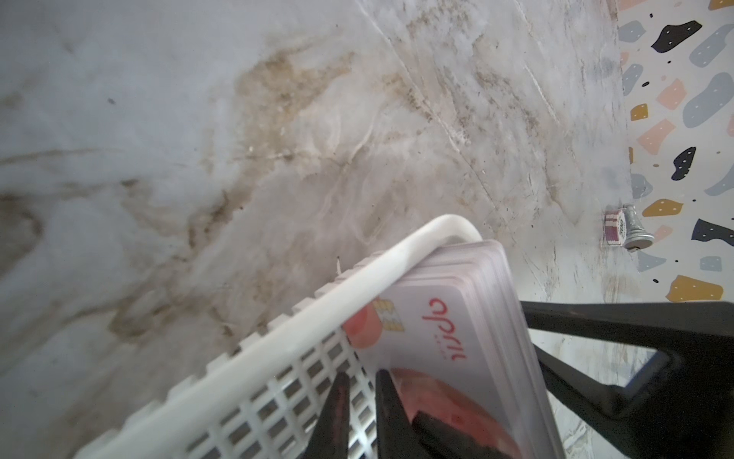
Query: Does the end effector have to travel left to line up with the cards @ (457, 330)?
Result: No
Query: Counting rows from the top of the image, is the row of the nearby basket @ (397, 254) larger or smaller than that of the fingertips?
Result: Smaller
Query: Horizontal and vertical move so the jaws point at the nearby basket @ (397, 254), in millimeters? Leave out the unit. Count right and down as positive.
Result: 10, -54
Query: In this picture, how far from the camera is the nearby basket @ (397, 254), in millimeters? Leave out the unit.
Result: 68
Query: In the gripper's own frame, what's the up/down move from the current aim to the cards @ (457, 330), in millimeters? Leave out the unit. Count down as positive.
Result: -38
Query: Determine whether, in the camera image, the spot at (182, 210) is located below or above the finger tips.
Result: Above
